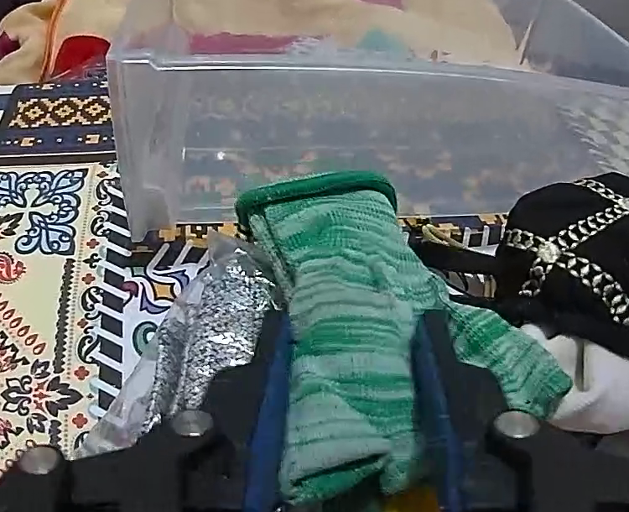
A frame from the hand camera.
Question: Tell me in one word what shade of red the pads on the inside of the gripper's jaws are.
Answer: Blue

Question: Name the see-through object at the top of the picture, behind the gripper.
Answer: It is a clear plastic bin.

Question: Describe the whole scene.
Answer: A gripper with dark jaws and blue inner pads is around a green knitted glove. Behind it, an empty clear plastic bin sits on a cloth with colourful decorative patterns. A silvery item in clear plastic lies on the left, and a black cloth item with chain-like trim lies on the right.

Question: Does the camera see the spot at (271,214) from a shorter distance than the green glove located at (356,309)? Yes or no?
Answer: No.

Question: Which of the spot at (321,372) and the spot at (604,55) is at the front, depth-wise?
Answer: The spot at (321,372).

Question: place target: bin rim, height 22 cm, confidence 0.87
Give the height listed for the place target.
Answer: 22 cm

